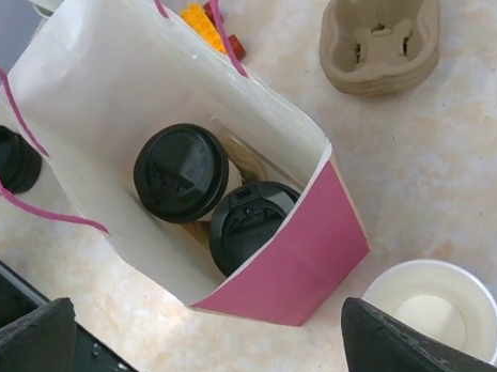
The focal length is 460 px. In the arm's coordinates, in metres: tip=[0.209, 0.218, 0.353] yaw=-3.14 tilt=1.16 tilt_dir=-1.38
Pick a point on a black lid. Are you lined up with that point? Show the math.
Black lid: at (181, 175)
Going straight down, the gripper lands at: (351, 344)
Gap right in the image ≈ -0.117 m
Gap up in the image ≈ 0.140 m
Image right, in the arm's axes = (cos(yaw), sin(yaw)) = (cos(-3.14), sin(-3.14)) = (-1.000, -0.002)
Image up, in the arm's axes = (-sin(yaw), cos(yaw)) = (0.002, -1.000)
Move = gap right × image right + gap up × image up = -0.117 × (-1.000, -0.002) + 0.140 × (0.002, -1.000) = (0.117, -0.140) m
New position = tip + move = (0.209, 0.218) + (0.117, -0.140) = (0.326, 0.078) m
Length of the move = √(0.117² + (-0.140)²) = 0.182 m
Lined up (within 0.02 m)? 0.182 ≥ 0.02, so no
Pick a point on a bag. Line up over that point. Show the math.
Bag: at (118, 74)
Going straight down, the gripper lands at: (351, 344)
Gap right in the image ≈ -0.137 m
Gap up in the image ≈ 0.201 m
Image right, in the arm's axes = (cos(yaw), sin(yaw)) = (cos(-3.14), sin(-3.14)) = (-1.000, -0.002)
Image up, in the arm's axes = (-sin(yaw), cos(yaw)) = (0.002, -1.000)
Move = gap right × image right + gap up × image up = -0.137 × (-1.000, -0.002) + 0.201 × (0.002, -1.000) = (0.137, -0.201) m
New position = tip + move = (0.209, 0.218) + (0.137, -0.201) = (0.346, 0.017) m
Length of the move = √(0.137² + (-0.201)²) = 0.243 m
Already lined up (within 0.02 m)? 0.243 ≥ 0.02, so no
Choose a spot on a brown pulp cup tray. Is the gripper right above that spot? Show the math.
Brown pulp cup tray: at (382, 15)
Going straight down, the gripper lands at: (351, 344)
Gap right in the image ≈ 0.060 m
Gap up in the image ≈ 0.315 m
Image right, in the arm's axes = (cos(yaw), sin(yaw)) = (cos(-3.14), sin(-3.14)) = (-1.000, -0.002)
Image up, in the arm's axes = (-sin(yaw), cos(yaw)) = (0.002, -1.000)
Move = gap right × image right + gap up × image up = 0.060 × (-1.000, -0.002) + 0.315 × (0.002, -1.000) = (-0.059, -0.315) m
New position = tip + move = (0.209, 0.218) + (-0.059, -0.315) = (0.150, -0.097) m
Length of the move = √((-0.059)² + (-0.315)²) = 0.320 m
Lined up (within 0.02 m)? 0.320 ≥ 0.02, so no
